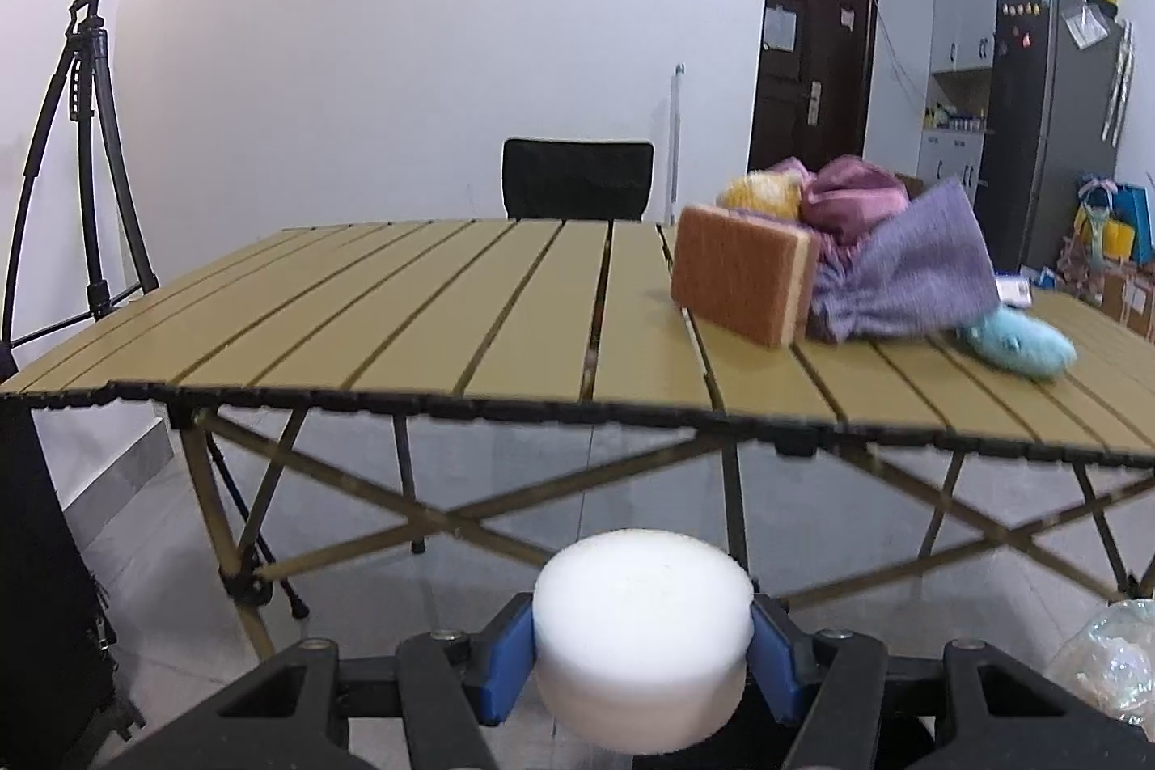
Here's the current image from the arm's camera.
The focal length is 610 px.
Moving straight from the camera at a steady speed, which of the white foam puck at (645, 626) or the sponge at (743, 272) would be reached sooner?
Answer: the white foam puck
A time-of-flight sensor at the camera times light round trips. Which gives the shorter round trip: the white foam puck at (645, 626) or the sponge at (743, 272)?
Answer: the white foam puck
